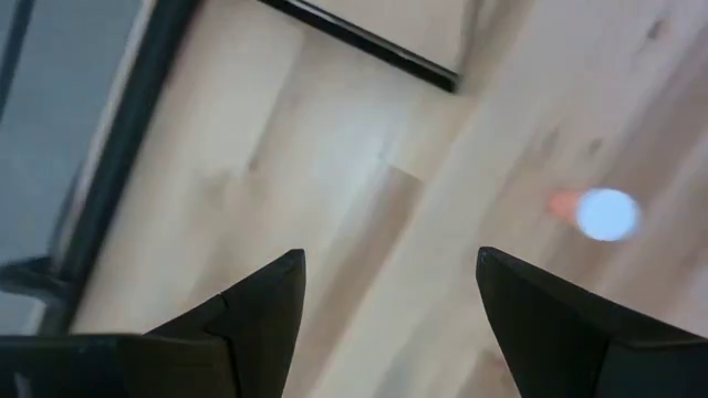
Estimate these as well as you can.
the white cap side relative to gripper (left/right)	right
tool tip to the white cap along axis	7 centimeters
